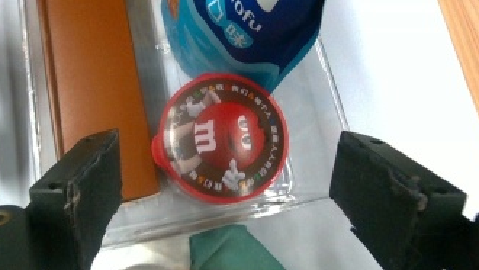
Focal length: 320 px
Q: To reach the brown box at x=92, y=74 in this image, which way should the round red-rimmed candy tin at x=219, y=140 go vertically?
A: up
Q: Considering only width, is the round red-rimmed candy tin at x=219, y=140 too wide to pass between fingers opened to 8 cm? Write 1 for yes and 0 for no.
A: 0
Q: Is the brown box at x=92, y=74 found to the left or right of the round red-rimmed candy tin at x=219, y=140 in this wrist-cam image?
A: left
